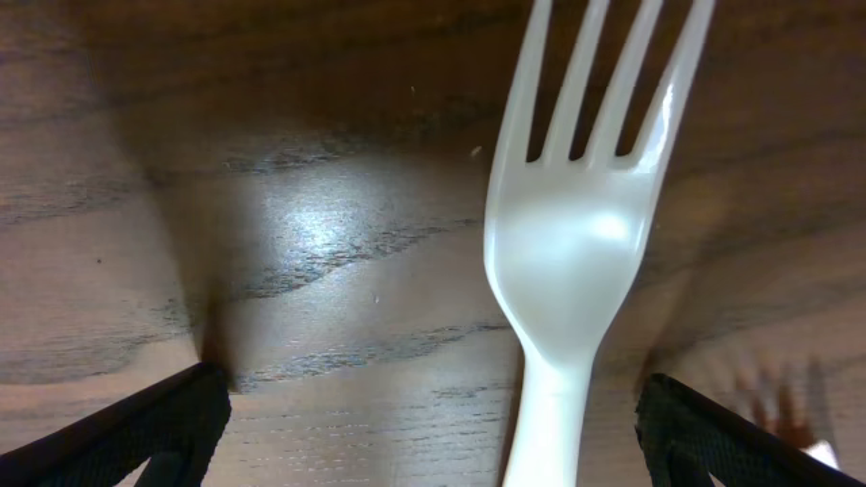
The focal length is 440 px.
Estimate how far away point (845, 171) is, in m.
0.065
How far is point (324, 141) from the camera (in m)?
0.064
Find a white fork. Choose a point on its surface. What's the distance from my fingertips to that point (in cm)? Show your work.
Where the fingertips would meet: at (428, 402), depth ≈ 9.5 cm
White fork: at (570, 207), depth ≈ 6.9 cm
Forward = object depth - fingertip depth = 6.9 - 9.5 = -2.6 cm
Right of the fingertips ≈ 2.2 cm
Down from the fingertips ≈ -4.0 cm
Total distance = √(forward² + right² + down²) = √((-2.6)² + 2.2² + (-4.0)²) = 5.3 cm
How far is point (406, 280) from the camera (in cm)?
7.9
